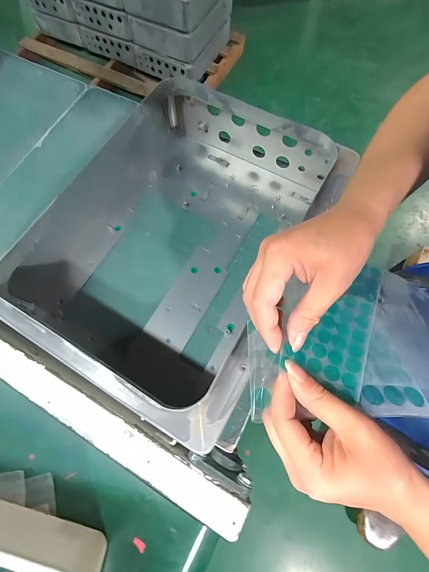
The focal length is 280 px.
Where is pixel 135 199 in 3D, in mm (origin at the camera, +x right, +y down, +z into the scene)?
(-146, -158, 500)

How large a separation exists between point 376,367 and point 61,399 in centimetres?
39.7

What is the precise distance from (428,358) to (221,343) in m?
0.253

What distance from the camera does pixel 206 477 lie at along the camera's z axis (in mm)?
363

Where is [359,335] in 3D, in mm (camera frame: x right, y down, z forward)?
(115, 40, 226)

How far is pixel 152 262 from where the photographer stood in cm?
47.6

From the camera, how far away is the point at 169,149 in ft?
1.748

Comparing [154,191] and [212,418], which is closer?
[212,418]

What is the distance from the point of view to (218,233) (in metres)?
0.495

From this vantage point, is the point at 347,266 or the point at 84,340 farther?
the point at 84,340

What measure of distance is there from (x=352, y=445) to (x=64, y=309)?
426mm

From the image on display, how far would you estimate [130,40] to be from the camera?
4.447 feet

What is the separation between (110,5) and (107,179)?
55.03 inches

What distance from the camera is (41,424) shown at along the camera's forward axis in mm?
384

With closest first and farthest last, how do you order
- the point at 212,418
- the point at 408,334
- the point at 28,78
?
the point at 408,334, the point at 212,418, the point at 28,78

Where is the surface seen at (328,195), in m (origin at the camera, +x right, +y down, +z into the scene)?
(0.154, -0.123, 0.385)

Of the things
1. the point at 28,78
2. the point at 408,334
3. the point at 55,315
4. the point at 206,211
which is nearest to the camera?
the point at 408,334

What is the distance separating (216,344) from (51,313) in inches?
10.57

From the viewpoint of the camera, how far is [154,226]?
0.498 metres

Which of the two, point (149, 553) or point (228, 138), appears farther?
point (228, 138)

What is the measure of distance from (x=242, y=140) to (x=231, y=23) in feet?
5.020

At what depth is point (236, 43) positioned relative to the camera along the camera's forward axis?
5.263ft

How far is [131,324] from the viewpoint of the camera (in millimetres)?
437
